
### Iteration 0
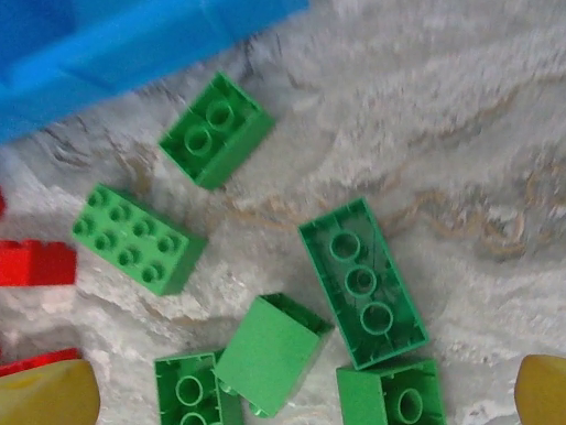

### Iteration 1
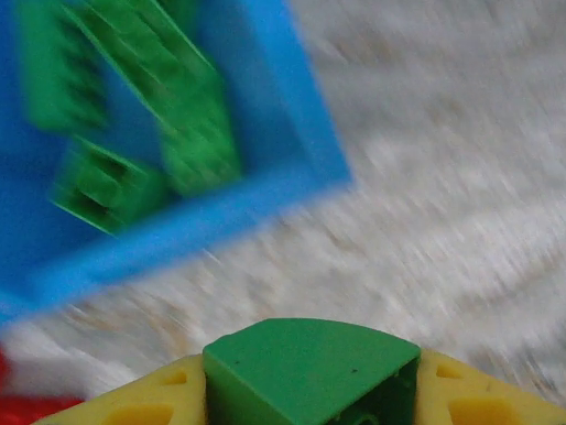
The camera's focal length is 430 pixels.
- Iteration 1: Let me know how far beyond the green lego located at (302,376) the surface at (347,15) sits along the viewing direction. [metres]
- 0.143 m
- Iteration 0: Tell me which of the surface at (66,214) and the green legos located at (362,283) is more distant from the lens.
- The surface at (66,214)
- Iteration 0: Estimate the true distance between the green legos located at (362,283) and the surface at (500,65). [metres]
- 0.117 m
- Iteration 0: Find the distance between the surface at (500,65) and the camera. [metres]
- 0.190 m
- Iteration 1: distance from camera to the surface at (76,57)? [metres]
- 0.219 m
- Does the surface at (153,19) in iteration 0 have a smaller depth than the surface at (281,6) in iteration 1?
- Nope
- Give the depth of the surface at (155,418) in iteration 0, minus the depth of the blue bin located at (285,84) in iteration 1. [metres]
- 0.101 m
